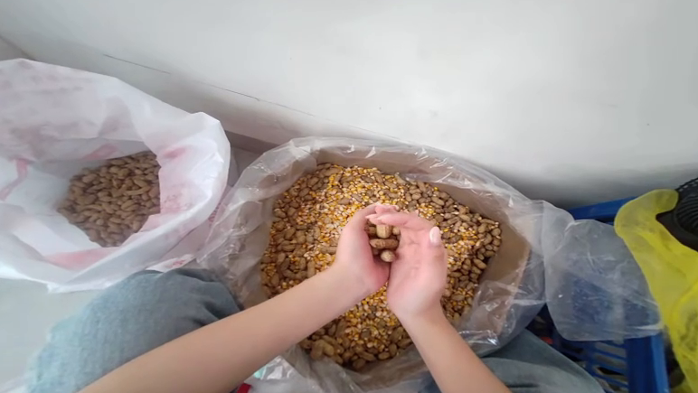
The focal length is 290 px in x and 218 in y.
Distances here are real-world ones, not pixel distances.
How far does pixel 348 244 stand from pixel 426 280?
8.6 centimetres

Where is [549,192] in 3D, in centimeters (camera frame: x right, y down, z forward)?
(38.8, -1.0, 52.4)

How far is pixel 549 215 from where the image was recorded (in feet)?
1.306

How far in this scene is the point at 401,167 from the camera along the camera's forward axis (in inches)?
21.60

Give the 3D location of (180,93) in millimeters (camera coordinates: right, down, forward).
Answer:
(-303, -251, 542)

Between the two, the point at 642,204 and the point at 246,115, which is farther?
the point at 246,115

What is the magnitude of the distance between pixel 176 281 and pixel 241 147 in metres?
0.528

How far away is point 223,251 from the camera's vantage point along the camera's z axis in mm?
403

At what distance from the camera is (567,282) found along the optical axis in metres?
0.384

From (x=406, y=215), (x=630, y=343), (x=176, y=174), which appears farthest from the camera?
(x=176, y=174)

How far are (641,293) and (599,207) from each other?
0.693ft

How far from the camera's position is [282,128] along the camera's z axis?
1.901 feet

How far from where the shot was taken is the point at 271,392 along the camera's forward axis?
60.3 cm

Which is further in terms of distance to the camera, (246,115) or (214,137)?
(246,115)

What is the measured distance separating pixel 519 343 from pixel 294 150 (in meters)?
0.519

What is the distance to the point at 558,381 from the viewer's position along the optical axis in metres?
0.267

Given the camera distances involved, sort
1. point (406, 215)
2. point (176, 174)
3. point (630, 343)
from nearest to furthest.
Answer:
point (406, 215)
point (630, 343)
point (176, 174)

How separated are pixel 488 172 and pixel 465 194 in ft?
0.258

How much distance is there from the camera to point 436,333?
0.725 ft

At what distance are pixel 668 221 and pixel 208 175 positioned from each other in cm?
66.3

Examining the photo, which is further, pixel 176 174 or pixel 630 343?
pixel 176 174

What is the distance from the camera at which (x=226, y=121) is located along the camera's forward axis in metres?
0.594

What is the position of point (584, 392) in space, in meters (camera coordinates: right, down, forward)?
(0.218, 0.242, 0.249)
